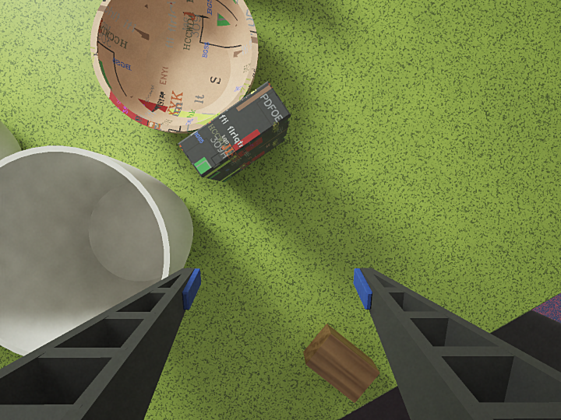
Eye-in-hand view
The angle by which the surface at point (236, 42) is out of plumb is 43 deg.
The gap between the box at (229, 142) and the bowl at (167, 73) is 1 centimetre.
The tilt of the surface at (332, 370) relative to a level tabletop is 0 deg.
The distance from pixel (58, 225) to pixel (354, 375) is 21 centimetres.
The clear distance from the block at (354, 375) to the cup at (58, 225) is 10 centimetres.
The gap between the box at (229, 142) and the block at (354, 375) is 12 centimetres.
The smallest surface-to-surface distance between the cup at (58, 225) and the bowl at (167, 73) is 3 centimetres.
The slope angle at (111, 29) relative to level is 78 deg.
